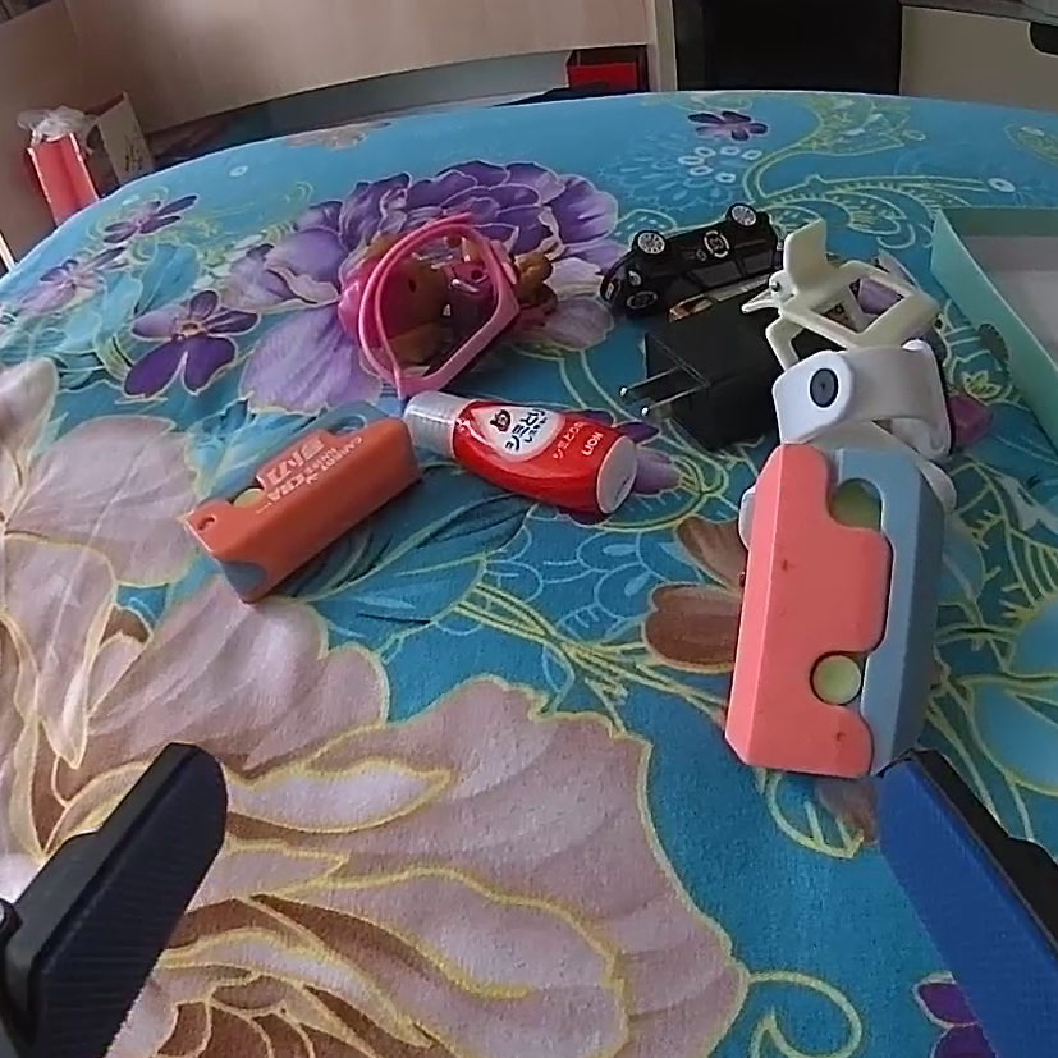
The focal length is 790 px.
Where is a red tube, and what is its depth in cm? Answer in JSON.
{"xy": [564, 458], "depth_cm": 21.4}
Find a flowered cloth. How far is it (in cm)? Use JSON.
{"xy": [521, 984], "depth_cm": 13.8}
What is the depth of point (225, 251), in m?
0.379
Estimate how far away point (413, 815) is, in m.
0.165
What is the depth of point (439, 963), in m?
0.142
